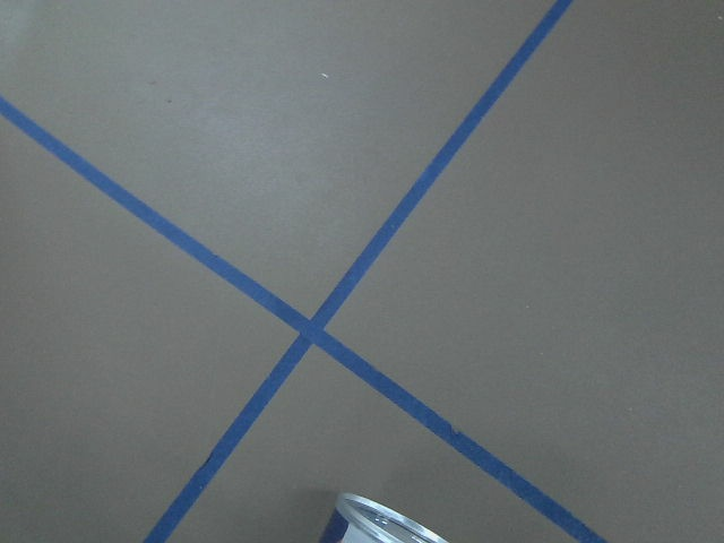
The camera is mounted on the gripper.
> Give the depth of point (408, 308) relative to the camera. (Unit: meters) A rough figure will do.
0.33 meters.
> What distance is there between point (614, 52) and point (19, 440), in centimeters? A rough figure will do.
46 centimeters.
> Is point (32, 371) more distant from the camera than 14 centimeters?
Yes.
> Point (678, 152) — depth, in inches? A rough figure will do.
14 inches.
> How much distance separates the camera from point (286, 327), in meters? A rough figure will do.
0.33 meters.
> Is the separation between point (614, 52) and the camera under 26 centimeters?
No.
